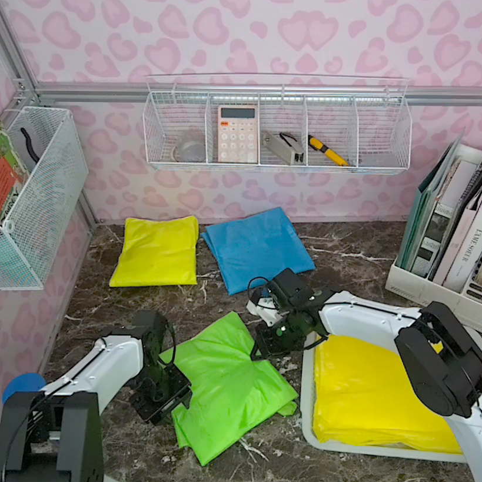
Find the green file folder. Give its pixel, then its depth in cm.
(426, 196), 85.8 cm
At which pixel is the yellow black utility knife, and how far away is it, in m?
(315, 142), 1.014 m
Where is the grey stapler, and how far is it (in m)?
(290, 150), 0.908 m
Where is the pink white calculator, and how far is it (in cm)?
(237, 122), 96.6 cm
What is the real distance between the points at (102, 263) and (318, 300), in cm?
66.1
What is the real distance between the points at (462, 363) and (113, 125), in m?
0.911
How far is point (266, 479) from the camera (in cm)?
81.4
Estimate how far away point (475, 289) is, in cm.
107.8
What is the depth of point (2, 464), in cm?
44.3
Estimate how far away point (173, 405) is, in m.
0.799
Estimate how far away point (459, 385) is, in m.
0.573
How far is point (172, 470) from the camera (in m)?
0.822
